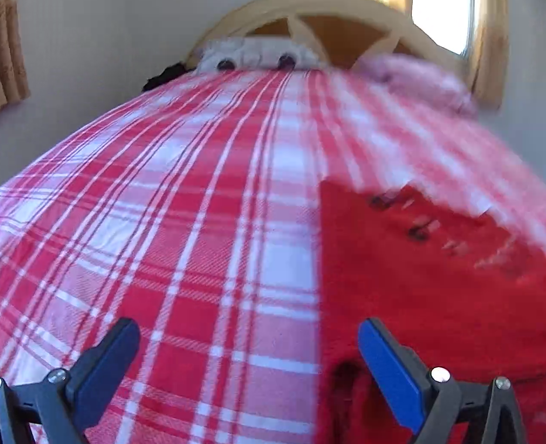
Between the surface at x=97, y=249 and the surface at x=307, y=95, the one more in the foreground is the surface at x=97, y=249.
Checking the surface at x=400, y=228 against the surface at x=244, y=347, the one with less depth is the surface at x=244, y=347.
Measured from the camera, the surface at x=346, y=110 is 589 millimetres away.
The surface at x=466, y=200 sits 321 millimetres from the camera.
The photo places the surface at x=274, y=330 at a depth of 161 millimetres.
